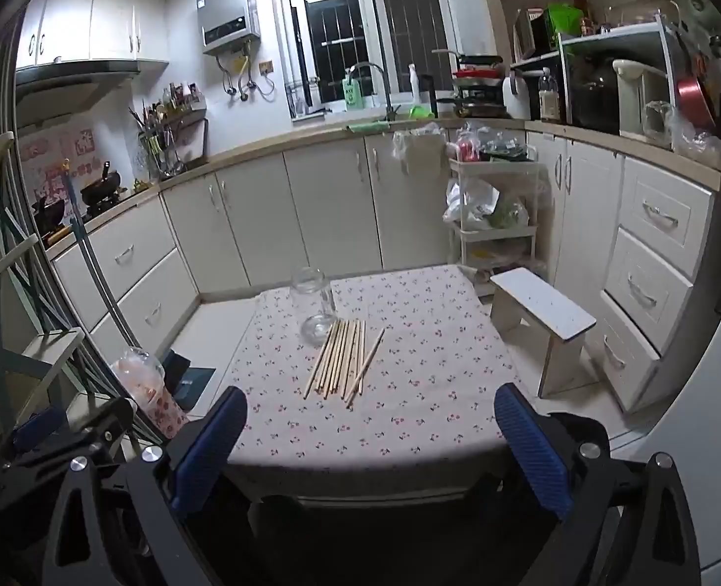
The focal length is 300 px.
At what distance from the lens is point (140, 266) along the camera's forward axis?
3.942 ft

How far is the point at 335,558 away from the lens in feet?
1.653

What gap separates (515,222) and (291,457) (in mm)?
1138

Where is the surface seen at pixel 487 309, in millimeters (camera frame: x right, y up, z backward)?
(548, -67, -1237)

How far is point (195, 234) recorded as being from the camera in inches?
58.35

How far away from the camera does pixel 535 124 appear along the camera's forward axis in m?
0.994

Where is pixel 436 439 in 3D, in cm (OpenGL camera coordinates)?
(10.2, -19.7, -36.8)

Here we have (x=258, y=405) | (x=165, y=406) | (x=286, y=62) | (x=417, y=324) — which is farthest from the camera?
(x=286, y=62)

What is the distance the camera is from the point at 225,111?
1.581 meters

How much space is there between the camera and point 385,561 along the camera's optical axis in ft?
1.592

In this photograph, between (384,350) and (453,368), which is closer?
(453,368)

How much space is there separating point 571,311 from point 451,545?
2.415 feet

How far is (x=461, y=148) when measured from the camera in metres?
1.006

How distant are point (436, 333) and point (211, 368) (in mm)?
1073

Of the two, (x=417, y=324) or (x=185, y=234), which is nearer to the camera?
(x=417, y=324)

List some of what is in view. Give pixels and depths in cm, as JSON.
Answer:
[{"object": "upright jar", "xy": [315, 304], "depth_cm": 58.6}, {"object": "tabletop", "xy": [418, 418], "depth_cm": 40.6}]

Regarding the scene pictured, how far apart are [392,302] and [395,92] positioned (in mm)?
1602

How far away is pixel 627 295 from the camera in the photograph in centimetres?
62.8
